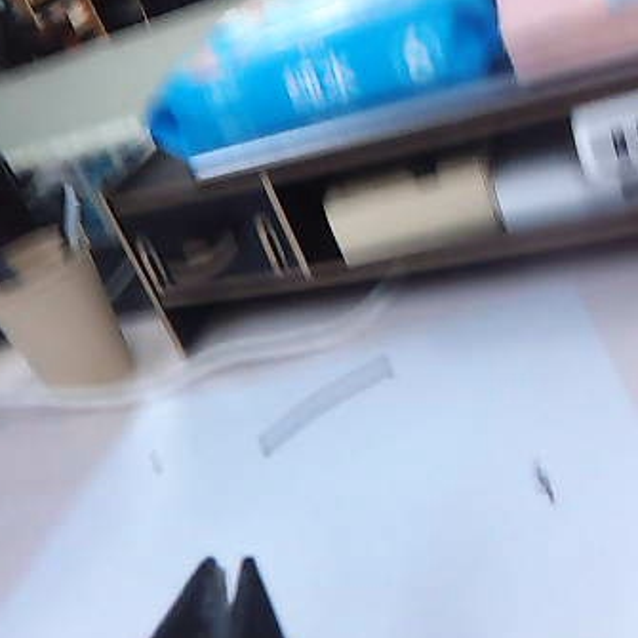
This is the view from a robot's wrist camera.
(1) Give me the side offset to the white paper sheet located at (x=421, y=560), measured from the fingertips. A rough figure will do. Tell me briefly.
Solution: That's 5 centimetres to the right.
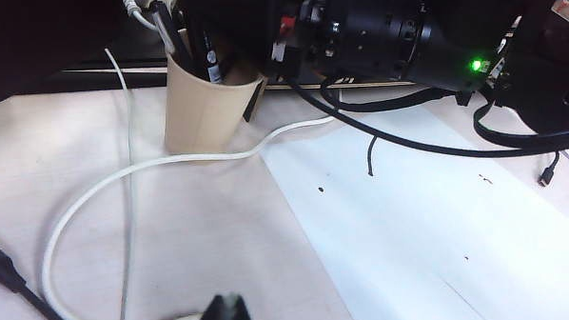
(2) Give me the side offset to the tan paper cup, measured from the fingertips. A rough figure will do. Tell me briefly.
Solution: That's 4 centimetres to the left.
